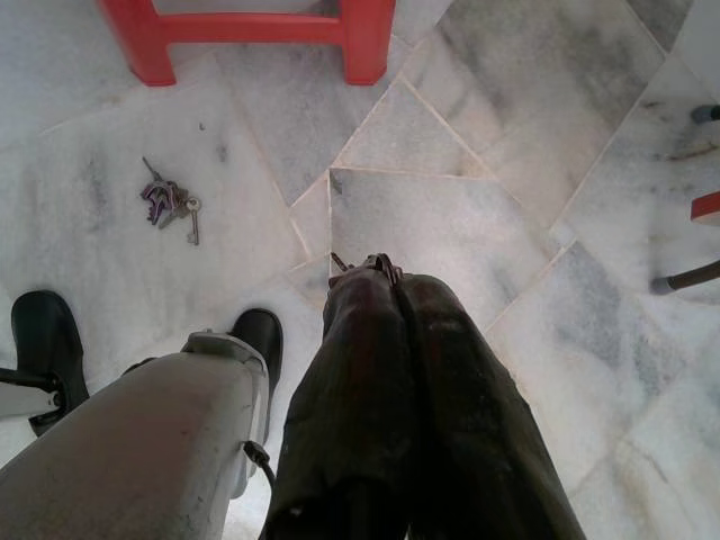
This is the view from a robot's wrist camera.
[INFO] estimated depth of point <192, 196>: 0.617 meters
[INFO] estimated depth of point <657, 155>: 0.696 meters
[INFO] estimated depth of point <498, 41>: 0.674 meters
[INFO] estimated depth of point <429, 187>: 0.654 meters
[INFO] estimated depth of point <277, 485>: 0.063 meters
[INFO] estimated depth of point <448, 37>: 0.665 meters
